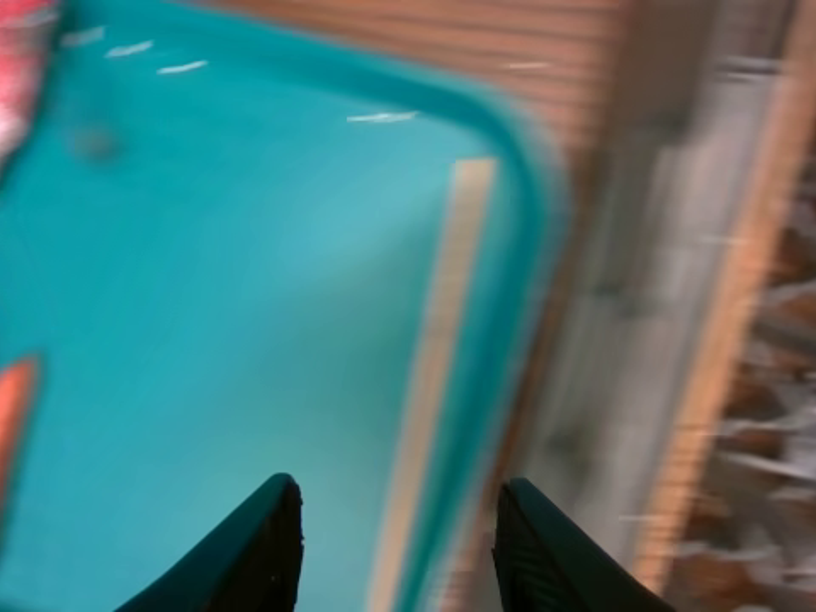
Question: Compared with the jaws, is the teal tray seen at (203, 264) on the left or the right?
[a] left
[b] right
Answer: [a]

